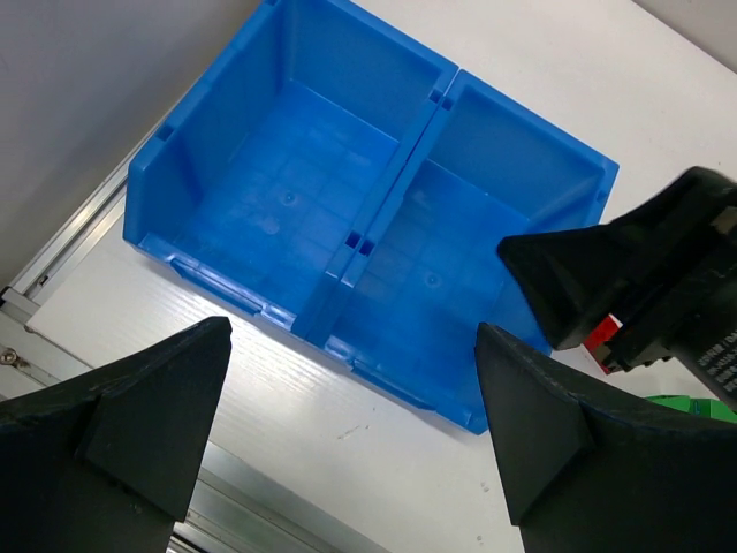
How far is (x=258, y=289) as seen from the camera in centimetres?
38.8

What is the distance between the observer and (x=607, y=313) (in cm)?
21.6

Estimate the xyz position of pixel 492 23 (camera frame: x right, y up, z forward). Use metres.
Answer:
(0.143, 0.297, 0.518)

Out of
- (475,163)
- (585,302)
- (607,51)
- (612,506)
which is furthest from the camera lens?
(607,51)

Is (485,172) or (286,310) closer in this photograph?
(286,310)

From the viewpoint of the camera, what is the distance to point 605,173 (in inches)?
14.05

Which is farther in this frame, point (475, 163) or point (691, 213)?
point (475, 163)

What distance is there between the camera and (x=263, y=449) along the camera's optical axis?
363 mm

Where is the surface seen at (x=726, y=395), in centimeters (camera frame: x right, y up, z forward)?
(14.7, -4.7, 18.4)

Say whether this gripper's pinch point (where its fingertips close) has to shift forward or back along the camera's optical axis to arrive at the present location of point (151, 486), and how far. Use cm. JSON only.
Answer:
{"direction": "back", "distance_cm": 5.2}

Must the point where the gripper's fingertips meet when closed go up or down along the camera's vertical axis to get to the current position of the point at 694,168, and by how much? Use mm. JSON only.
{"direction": "up", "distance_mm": 60}

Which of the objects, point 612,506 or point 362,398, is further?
point 362,398

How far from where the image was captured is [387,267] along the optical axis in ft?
1.37

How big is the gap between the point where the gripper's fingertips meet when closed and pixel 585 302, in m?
0.13

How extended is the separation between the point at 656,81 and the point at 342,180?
424 mm

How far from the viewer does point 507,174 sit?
0.42 metres

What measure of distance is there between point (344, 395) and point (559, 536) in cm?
31.0

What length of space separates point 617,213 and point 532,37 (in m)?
0.23

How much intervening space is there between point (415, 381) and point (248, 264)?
0.17 meters

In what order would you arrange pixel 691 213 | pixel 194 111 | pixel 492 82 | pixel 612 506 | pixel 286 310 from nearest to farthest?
pixel 612 506 → pixel 691 213 → pixel 194 111 → pixel 286 310 → pixel 492 82

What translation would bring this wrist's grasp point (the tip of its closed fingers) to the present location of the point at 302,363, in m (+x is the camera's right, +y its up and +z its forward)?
(-0.050, -0.054, 0.235)

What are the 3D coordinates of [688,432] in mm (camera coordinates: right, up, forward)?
(39, -19, 55)

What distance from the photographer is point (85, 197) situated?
1.323ft

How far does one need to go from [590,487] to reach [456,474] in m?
0.34

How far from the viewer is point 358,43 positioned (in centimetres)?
36.4

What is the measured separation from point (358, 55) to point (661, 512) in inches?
15.31

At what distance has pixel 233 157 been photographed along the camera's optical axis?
0.41 meters
